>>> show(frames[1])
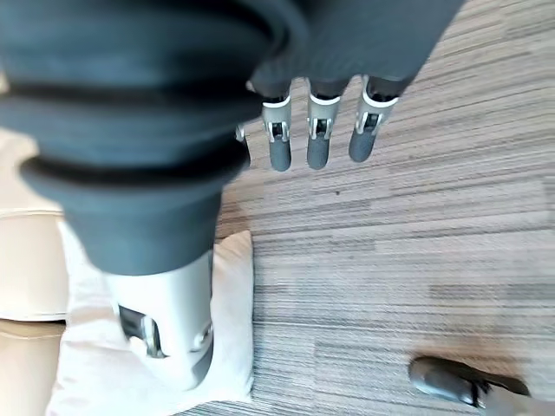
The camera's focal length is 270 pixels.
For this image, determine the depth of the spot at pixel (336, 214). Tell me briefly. 67.8 centimetres from the camera.
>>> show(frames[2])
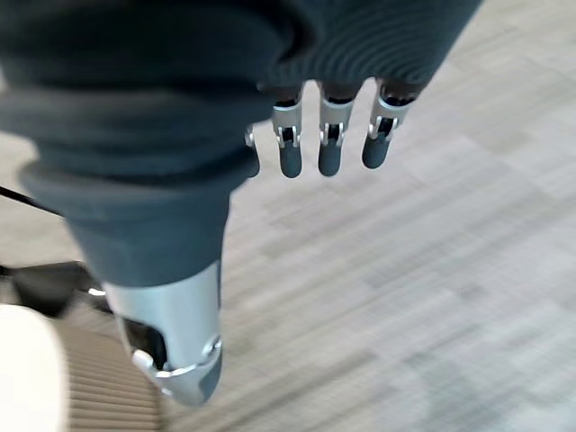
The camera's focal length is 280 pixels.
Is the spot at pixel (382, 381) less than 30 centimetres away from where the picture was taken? No.
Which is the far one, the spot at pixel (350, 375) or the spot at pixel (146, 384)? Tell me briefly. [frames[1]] The spot at pixel (350, 375), it's more distant.
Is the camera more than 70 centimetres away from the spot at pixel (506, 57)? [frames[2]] Yes.
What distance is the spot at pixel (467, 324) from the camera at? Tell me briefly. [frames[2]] The depth is 58.1 centimetres.
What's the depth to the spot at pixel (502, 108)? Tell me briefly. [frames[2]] Around 85.8 centimetres.
